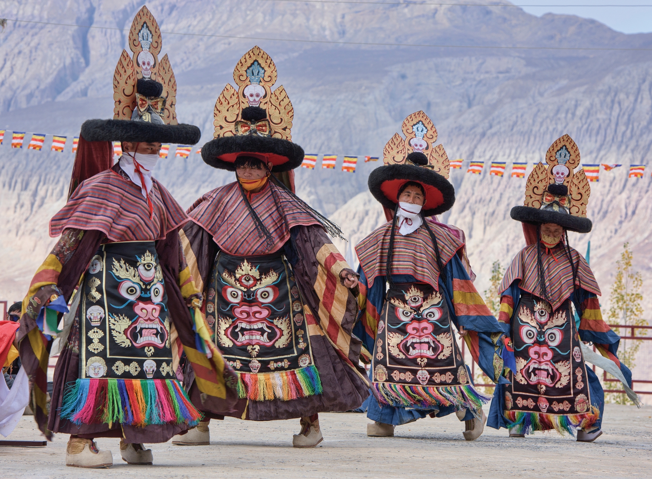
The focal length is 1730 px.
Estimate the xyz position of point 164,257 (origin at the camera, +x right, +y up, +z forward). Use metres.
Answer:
(-0.87, -0.10, 9.30)

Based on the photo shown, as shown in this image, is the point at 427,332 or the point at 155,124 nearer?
the point at 155,124

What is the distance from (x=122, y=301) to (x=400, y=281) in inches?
184

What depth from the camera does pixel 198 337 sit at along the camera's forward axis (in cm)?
923

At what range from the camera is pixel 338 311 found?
10.9 meters

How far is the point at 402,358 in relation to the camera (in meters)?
12.9

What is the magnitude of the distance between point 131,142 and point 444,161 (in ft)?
17.1

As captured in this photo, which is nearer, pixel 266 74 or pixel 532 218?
pixel 266 74

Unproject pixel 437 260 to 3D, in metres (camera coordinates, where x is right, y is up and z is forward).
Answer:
(0.84, -0.16, 13.05)

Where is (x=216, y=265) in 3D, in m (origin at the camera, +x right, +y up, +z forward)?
(-0.71, -0.17, 11.16)

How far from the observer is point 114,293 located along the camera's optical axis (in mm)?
8602

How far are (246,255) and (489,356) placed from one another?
113 inches

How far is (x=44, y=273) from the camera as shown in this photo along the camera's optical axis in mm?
8164

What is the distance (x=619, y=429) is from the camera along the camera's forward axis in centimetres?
1672

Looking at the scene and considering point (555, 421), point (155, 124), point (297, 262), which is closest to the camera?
point (155, 124)

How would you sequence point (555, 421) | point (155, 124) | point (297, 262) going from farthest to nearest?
point (555, 421), point (297, 262), point (155, 124)

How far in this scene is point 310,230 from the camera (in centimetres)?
1109

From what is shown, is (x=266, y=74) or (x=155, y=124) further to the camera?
(x=266, y=74)

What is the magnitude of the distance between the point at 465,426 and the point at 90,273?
17.1ft

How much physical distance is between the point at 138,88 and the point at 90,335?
1.41 meters

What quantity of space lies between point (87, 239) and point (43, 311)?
525mm

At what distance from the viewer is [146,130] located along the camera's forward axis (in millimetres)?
8687

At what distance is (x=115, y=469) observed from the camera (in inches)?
321
